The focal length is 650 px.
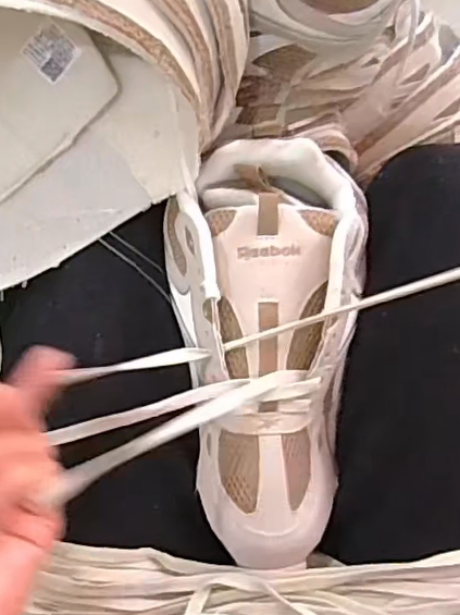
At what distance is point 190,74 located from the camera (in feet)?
1.089

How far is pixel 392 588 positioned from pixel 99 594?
0.162m

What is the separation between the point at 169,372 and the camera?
387 mm

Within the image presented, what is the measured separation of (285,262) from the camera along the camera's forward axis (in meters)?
0.362

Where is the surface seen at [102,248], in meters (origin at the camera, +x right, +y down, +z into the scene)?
(-0.075, -0.034, 0.371)

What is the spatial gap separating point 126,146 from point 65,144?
0.117 ft

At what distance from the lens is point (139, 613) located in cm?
34.9

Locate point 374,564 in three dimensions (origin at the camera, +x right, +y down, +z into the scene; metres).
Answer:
(0.081, 0.146, 0.375)

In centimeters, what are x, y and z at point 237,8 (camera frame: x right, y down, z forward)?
(0.3, -15.6, 34.6)

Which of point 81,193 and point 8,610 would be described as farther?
point 81,193

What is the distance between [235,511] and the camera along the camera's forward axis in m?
0.359

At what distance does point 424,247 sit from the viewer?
0.381 meters

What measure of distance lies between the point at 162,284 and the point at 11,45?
15.6 centimetres

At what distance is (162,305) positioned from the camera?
1.255 feet

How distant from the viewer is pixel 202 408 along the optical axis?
33.4 cm

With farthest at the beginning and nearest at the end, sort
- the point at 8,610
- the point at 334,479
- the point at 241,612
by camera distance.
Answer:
the point at 334,479
the point at 241,612
the point at 8,610

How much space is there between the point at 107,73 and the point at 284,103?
0.144 m

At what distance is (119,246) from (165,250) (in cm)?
3.4

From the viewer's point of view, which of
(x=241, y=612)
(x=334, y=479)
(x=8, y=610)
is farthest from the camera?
(x=334, y=479)

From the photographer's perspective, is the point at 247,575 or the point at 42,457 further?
the point at 247,575

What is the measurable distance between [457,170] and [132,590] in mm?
297

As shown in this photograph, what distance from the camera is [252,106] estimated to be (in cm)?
46.3

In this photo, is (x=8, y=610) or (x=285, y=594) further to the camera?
(x=285, y=594)
